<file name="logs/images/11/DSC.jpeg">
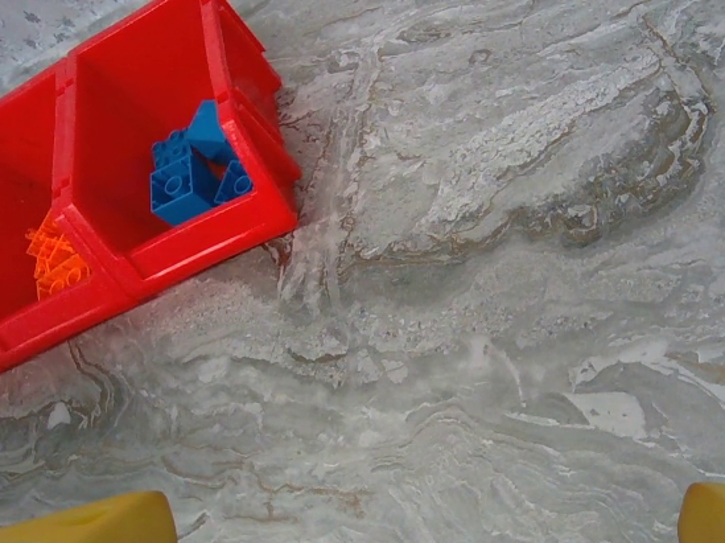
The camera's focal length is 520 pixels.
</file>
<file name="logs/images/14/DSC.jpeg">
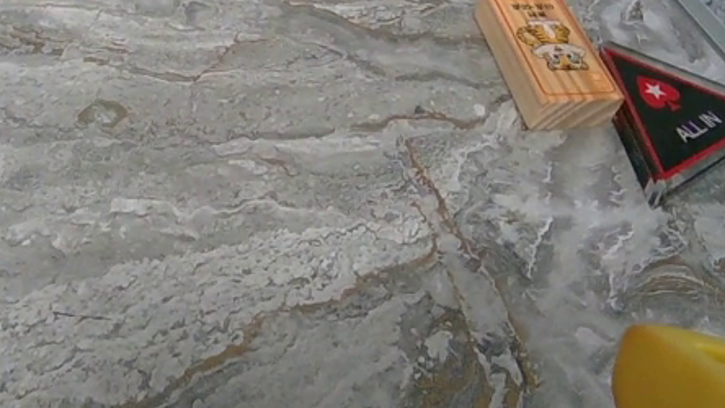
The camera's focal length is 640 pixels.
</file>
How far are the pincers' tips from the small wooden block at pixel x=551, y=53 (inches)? Approx. 6.4 inches
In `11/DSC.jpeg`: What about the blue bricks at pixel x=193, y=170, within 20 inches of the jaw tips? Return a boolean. True
